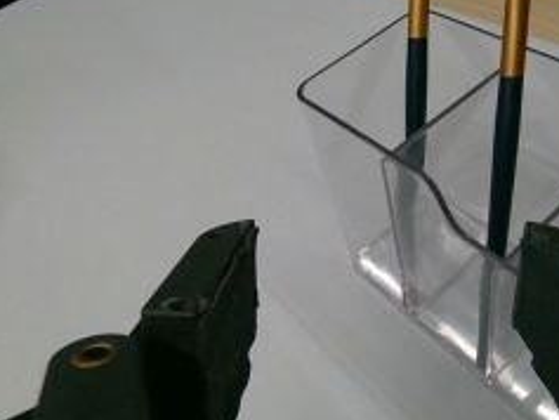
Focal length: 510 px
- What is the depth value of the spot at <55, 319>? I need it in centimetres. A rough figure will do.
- approx. 27 centimetres
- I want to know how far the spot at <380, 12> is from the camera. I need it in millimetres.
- approx. 381 millimetres
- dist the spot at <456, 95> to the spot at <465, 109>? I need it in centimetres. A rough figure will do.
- approx. 4 centimetres
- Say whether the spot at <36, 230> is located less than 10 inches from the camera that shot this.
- no
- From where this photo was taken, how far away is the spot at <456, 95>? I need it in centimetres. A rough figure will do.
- approx. 20 centimetres
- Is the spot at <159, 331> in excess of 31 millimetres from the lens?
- yes
